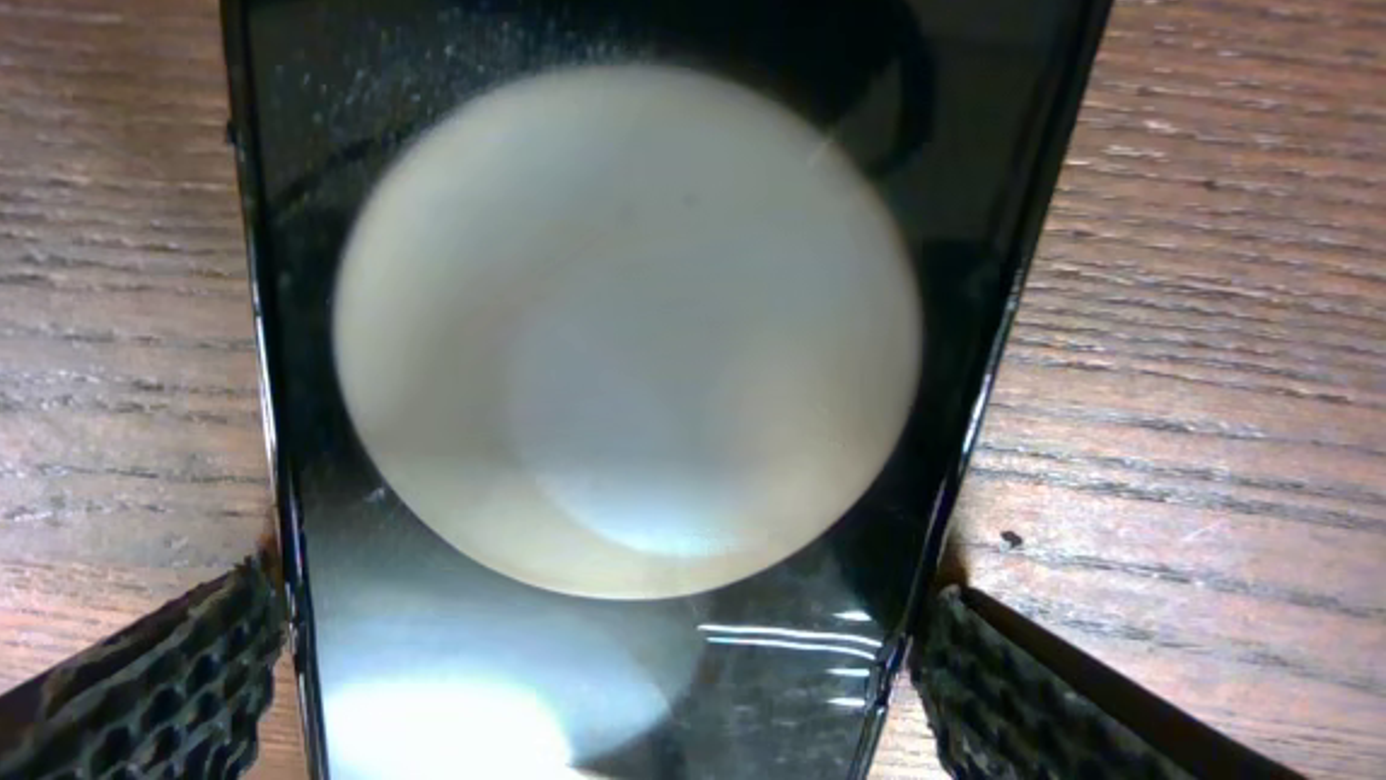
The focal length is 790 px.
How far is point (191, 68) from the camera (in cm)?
7.3
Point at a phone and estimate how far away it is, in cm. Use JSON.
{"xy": [906, 20], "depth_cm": 6.7}
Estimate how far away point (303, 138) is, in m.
0.073
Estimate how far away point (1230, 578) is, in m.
0.091
